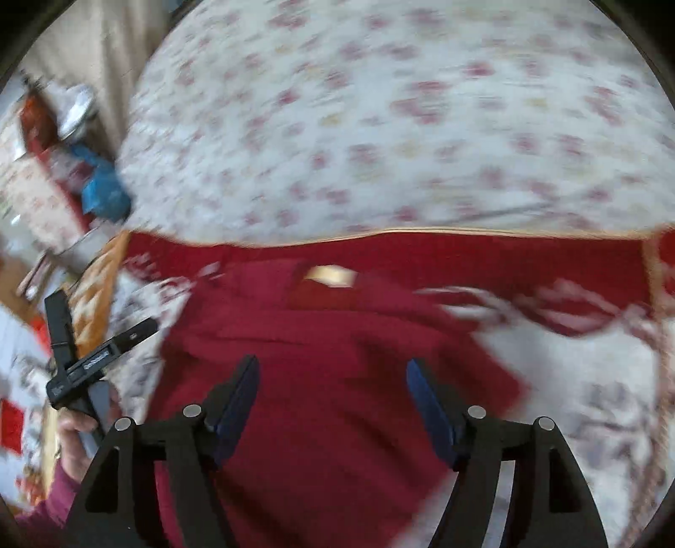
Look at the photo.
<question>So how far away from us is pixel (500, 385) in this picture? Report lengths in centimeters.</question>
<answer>15.1 cm</answer>
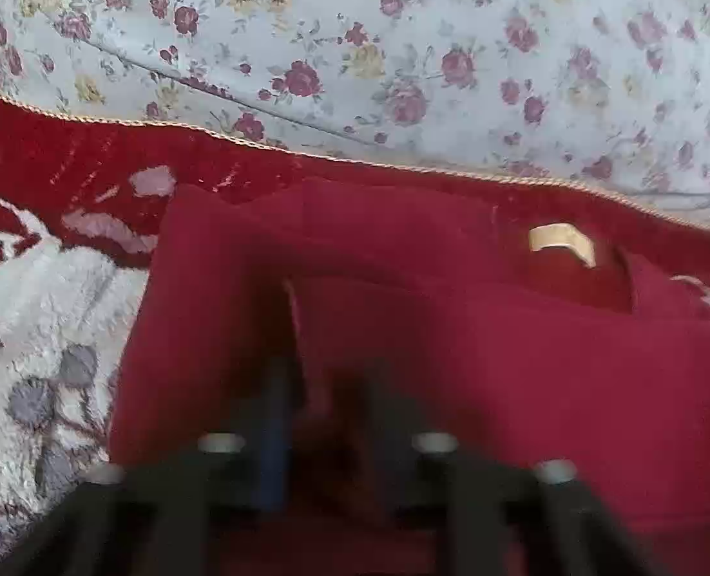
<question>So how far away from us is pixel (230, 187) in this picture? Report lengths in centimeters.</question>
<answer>22.8 cm</answer>
